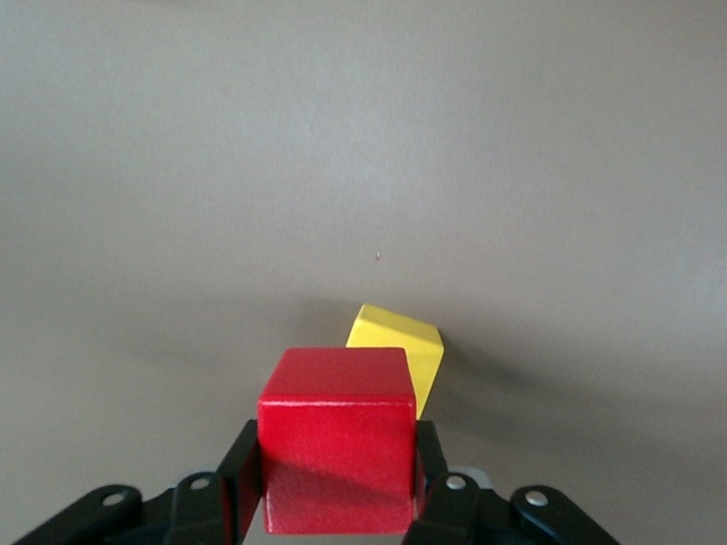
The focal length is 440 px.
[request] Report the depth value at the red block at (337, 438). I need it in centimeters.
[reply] Roughly 13.5 cm
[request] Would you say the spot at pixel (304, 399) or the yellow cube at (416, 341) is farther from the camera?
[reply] The yellow cube at (416, 341)
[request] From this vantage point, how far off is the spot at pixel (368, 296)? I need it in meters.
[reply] Roughly 0.279 m
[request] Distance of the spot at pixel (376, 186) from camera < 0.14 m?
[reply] No
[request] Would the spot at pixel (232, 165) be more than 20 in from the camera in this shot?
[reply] No
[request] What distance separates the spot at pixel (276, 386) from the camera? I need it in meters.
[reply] Roughly 0.141 m
